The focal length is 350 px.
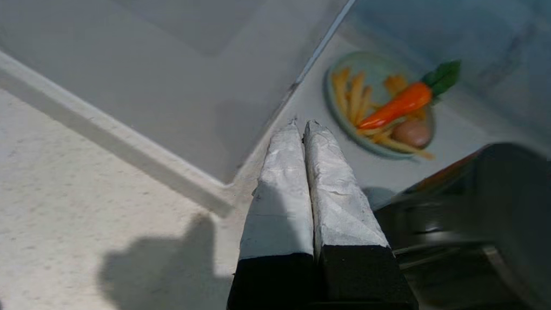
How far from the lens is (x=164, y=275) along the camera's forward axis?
13.94 inches

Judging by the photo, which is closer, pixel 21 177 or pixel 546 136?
pixel 21 177

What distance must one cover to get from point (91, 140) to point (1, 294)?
166 mm

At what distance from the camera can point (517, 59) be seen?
0.519m

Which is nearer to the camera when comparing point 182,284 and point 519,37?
point 182,284

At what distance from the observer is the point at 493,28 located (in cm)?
49.8

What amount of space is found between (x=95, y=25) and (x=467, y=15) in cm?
48.1

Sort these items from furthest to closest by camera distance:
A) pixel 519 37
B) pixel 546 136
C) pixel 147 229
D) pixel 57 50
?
pixel 546 136
pixel 519 37
pixel 147 229
pixel 57 50

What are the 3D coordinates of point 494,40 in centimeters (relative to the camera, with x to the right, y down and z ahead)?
(32.0, -16.7, 51.0)

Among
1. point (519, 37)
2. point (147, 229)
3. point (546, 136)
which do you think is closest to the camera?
point (147, 229)

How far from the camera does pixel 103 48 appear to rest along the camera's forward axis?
0.963ft

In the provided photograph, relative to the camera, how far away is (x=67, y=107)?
13.97 inches

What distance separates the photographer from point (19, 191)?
34.1cm

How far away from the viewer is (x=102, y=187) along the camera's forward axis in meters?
0.372

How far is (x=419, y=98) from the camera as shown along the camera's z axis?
1.856 ft

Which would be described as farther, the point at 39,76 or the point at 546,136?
the point at 546,136

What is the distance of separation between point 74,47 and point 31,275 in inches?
8.23

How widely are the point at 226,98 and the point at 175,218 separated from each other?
171mm

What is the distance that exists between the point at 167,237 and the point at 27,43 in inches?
9.18

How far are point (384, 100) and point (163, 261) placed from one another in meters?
0.433

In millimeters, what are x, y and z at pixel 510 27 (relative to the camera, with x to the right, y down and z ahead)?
(329, -178, 491)

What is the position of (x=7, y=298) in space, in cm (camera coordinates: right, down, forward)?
(-23.2, 12.5, 29.8)

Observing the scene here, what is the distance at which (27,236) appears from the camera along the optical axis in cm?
32.6
